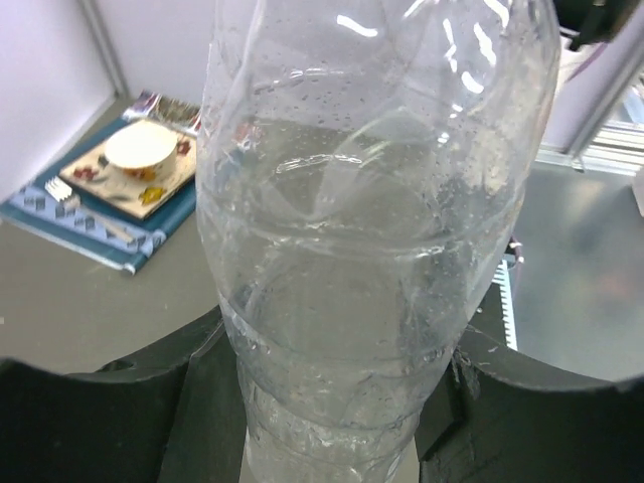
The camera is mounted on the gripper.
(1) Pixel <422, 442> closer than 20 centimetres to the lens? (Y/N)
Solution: Y.
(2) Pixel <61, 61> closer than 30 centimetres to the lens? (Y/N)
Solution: N.
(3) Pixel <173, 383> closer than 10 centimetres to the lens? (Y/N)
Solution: Y.
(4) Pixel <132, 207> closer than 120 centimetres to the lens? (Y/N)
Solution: Y.
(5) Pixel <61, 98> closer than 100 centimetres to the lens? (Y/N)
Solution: Y.
